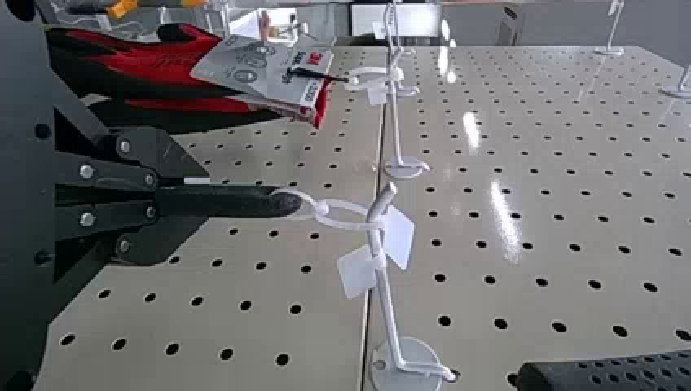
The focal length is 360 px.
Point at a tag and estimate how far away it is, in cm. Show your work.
Position in the image: (356, 263)
Opposite edges: (341, 277), (374, 266)
Apparent size = √((374 - 341)² + (277 - 266)²) = 35 px
Physical size ≈ 1.2 cm
Distance = focal length · physical size / apparent size = 360 · 1.2 / 35 = 12.3 cm
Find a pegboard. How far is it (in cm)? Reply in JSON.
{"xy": [548, 207], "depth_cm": 25.4}
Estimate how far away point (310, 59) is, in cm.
27.4
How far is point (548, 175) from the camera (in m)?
0.286
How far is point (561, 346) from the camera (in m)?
0.173
